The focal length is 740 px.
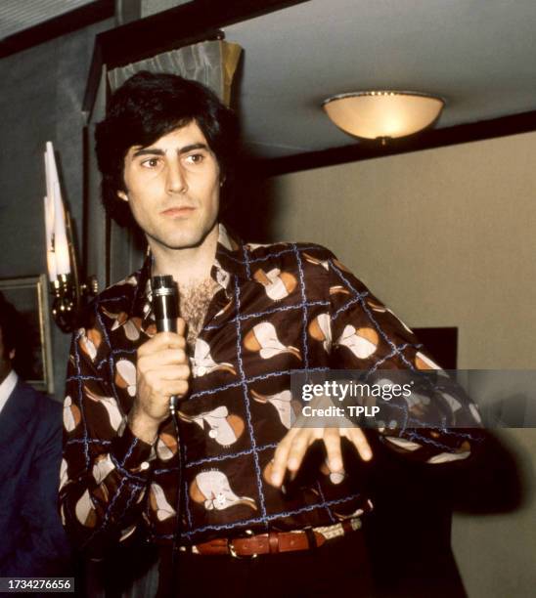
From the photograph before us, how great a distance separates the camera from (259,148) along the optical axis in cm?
364

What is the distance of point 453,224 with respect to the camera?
3.11 metres

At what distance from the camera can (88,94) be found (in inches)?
105

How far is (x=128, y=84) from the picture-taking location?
151cm

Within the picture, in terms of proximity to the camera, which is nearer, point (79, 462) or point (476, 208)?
point (79, 462)

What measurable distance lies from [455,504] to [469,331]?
0.72 metres

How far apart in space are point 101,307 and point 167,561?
482 millimetres

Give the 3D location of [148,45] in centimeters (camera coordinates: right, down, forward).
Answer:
(-31, -66, 194)

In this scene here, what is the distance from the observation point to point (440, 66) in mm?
2363

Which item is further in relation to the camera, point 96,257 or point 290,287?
point 96,257

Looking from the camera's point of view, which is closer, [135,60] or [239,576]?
[239,576]

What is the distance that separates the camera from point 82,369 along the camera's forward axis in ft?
4.44

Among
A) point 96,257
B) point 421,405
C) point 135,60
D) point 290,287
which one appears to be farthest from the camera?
point 96,257

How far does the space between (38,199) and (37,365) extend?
69 cm

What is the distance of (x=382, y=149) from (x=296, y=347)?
90.2 inches

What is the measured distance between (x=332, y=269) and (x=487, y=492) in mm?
1986

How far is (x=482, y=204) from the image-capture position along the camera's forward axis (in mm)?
3006

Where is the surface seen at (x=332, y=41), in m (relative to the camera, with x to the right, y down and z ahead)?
(0.18, -0.73, 2.10)

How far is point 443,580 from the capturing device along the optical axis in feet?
10.0

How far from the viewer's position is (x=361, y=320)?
126 centimetres

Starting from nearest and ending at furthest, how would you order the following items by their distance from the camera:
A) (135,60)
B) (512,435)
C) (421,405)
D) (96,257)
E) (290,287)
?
(421,405) < (290,287) < (135,60) < (96,257) < (512,435)

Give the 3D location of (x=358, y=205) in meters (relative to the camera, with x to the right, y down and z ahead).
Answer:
(0.43, -0.44, 3.50)

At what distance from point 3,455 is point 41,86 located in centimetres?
176
